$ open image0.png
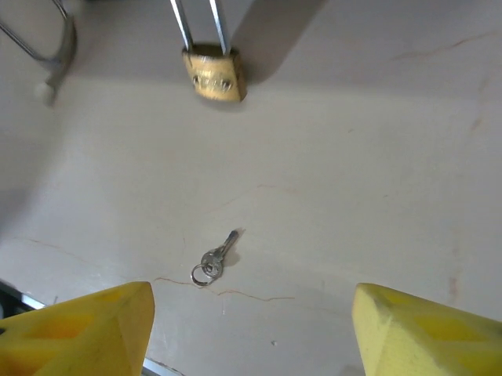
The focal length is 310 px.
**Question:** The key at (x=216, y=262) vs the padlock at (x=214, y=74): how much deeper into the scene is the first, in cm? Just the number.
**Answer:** 3.6

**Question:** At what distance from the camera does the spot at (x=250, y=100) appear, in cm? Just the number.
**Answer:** 16.7

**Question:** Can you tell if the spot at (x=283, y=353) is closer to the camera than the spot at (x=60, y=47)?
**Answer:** yes

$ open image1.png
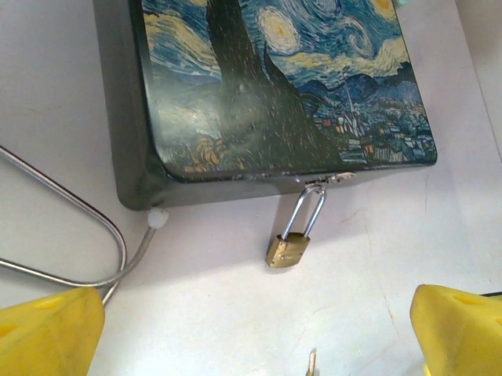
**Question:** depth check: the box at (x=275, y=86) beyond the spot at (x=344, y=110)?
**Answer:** no

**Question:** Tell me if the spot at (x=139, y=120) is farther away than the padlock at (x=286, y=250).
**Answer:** no

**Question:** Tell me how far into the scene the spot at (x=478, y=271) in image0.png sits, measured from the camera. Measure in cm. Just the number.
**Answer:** 13.8

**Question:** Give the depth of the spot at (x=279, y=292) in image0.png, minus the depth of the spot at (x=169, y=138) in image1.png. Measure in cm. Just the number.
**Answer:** 4.6

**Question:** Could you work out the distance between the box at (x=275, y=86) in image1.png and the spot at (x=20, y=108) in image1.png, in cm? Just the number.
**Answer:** 14.7

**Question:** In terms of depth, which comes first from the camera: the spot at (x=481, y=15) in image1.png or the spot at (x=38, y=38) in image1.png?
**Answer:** spot at (x=38, y=38) in image1.png

